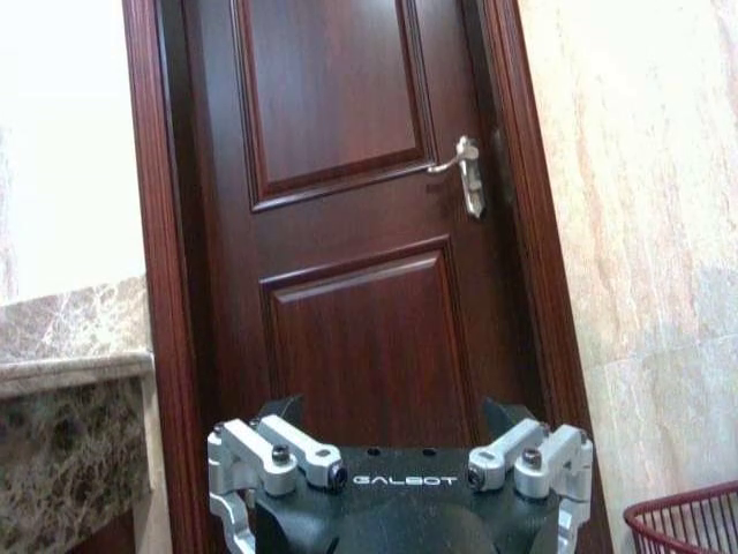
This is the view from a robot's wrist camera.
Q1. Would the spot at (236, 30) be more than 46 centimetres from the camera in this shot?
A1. Yes.

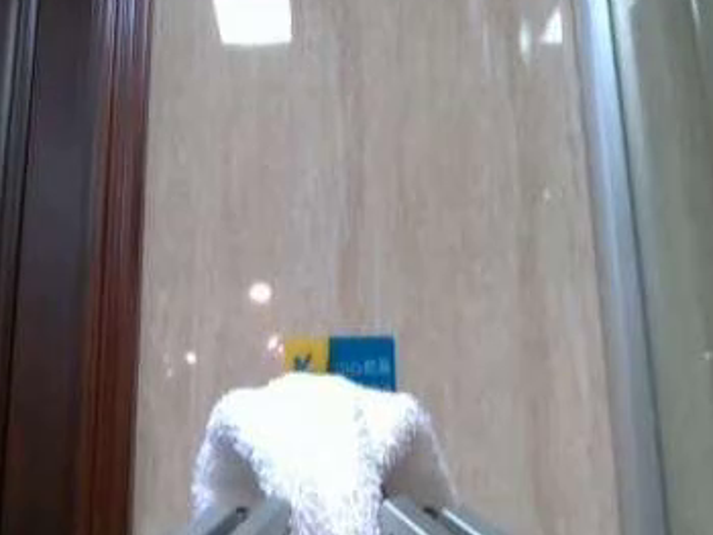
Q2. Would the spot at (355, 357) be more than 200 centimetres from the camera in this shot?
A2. No.

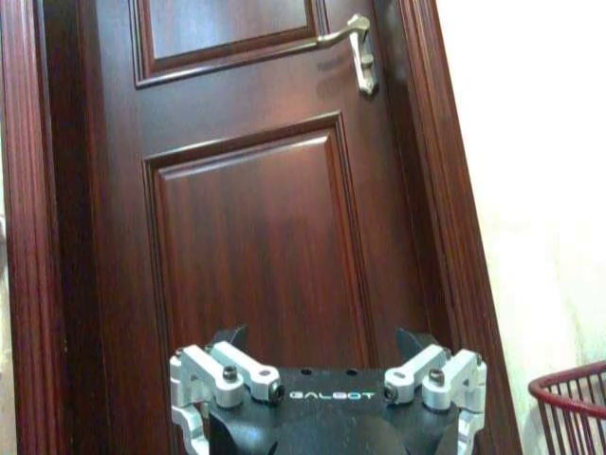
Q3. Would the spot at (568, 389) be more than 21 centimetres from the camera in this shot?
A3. Yes.

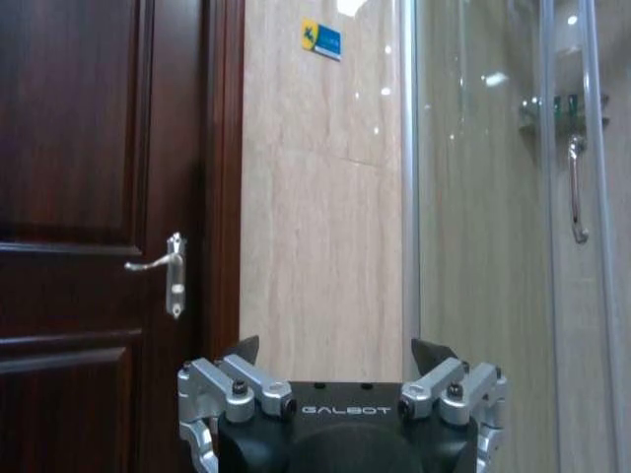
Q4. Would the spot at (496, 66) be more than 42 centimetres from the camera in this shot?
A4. Yes.

